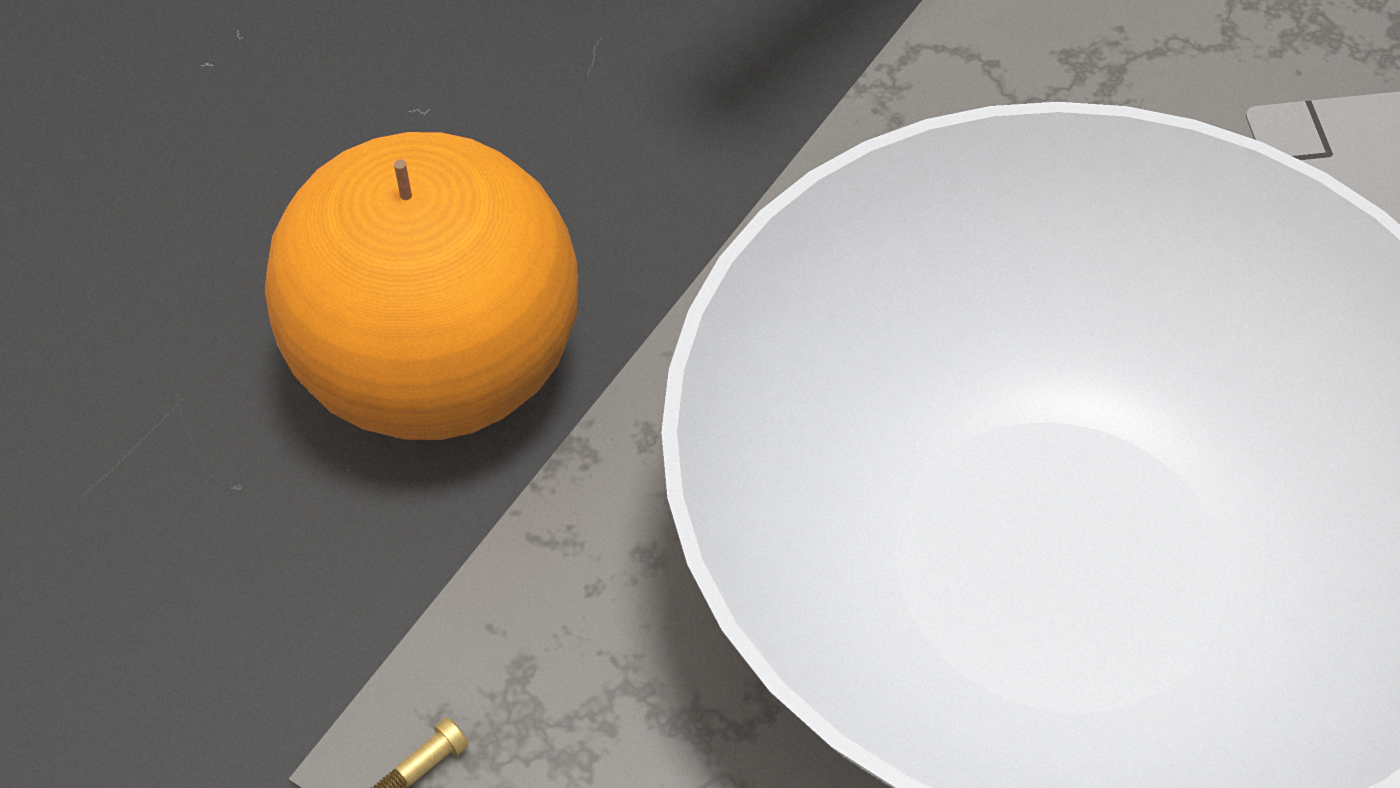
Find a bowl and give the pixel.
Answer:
(1057, 456)

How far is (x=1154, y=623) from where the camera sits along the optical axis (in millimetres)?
420

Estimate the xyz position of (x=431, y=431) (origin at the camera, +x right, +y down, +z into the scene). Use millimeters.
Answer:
(-58, 8, 425)

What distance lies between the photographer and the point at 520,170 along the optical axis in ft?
1.408

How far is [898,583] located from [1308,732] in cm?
9.0

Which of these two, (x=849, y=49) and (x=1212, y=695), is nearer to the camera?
(x=1212, y=695)

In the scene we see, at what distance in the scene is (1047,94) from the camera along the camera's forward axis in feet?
1.670

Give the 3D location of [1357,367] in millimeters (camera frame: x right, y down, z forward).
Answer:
(142, -6, 424)

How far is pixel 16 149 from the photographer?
500 millimetres

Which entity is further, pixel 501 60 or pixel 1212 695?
pixel 501 60

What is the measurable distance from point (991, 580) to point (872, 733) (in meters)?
0.058

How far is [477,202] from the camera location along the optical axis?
412 millimetres

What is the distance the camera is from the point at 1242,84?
51.1 cm

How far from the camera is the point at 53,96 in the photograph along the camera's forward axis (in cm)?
51.0

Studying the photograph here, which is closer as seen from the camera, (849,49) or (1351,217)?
(1351,217)

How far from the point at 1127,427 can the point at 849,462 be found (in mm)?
65

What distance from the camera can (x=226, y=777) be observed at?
0.406 m

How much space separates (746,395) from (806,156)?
10.2cm
